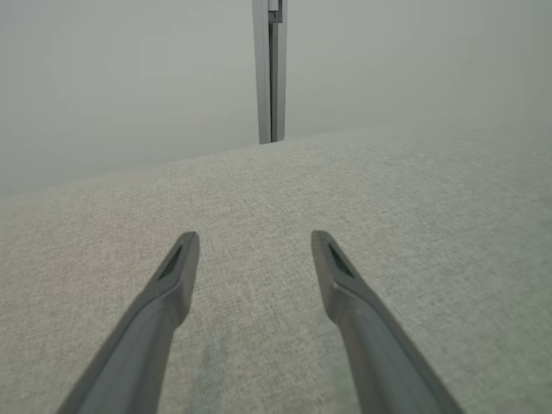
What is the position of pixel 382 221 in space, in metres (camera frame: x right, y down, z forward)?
(0.067, 0.010, 0.186)

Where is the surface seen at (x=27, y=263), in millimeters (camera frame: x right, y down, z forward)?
(-154, 35, 165)

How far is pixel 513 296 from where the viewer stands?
141mm

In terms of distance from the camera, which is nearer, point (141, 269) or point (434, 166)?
point (141, 269)

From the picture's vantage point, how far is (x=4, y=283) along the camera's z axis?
0.498 feet

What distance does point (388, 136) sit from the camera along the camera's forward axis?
1.057 ft

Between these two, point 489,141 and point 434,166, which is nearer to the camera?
point 434,166

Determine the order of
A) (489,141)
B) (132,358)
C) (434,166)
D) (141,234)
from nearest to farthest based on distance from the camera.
(132,358)
(141,234)
(434,166)
(489,141)

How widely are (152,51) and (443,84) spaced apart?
66.0 cm

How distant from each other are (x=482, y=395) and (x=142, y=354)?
12.0 cm

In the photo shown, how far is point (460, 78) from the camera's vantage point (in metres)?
0.709

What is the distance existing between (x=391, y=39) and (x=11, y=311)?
27.77 inches

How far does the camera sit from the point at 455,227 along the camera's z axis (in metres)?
0.182

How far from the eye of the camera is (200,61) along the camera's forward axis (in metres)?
0.472

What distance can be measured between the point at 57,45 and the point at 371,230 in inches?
19.27

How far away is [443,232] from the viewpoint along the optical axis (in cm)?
17.8

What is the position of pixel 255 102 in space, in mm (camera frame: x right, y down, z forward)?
(-41, -204, 556)

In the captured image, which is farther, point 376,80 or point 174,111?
point 376,80

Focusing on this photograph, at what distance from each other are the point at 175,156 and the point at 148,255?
1.347ft

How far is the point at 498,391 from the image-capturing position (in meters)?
0.107

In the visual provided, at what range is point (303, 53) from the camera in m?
0.540

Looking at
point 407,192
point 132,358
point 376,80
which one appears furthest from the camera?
point 376,80

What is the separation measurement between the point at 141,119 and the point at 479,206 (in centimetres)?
49.1
